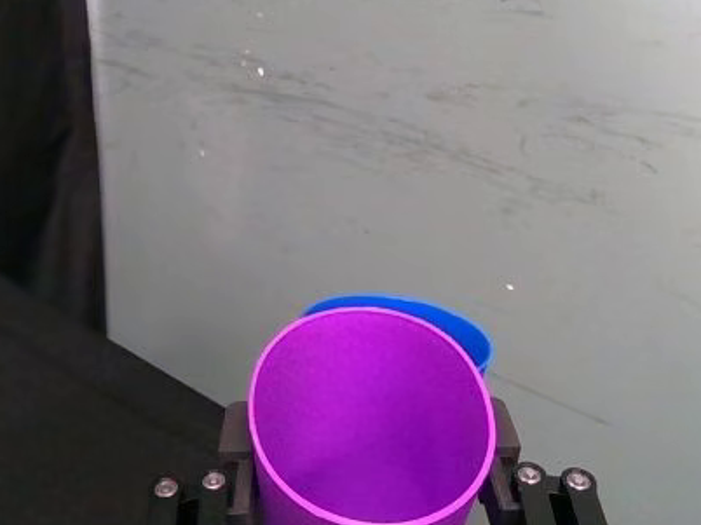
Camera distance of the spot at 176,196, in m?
0.873

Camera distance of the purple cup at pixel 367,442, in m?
0.180

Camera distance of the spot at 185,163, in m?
0.848

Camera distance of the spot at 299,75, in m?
0.707

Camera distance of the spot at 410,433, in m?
0.175

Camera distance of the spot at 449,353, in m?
0.161

